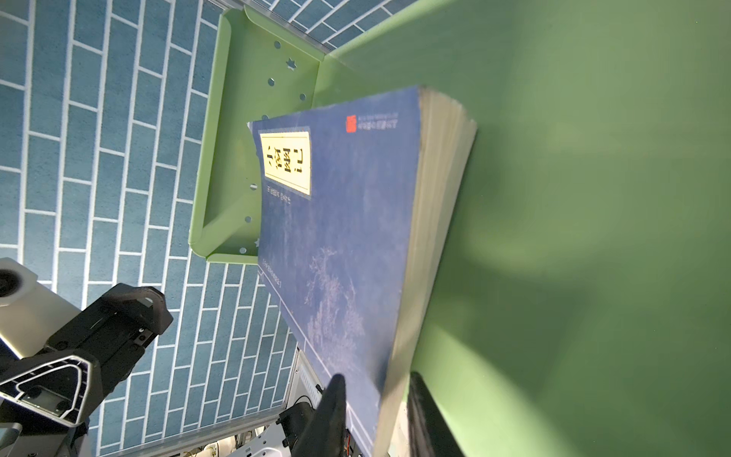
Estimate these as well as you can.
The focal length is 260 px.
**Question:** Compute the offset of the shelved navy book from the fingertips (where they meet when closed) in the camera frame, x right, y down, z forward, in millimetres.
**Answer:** (-2, -76, -1)

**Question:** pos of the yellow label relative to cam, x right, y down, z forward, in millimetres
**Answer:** (-55, -55, 165)

